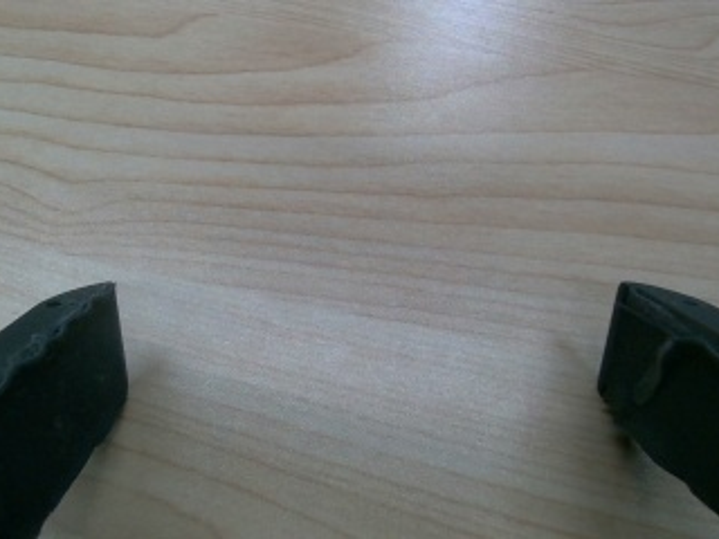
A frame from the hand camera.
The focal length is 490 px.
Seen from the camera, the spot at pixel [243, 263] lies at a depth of 5.2 in.
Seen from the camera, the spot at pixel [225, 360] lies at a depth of 4.8 in.
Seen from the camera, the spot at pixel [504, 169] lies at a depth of 5.7 in.
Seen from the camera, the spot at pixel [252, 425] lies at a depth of 4.6 in.
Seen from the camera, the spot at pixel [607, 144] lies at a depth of 5.9 in.
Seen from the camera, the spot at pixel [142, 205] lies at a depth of 5.4 in.
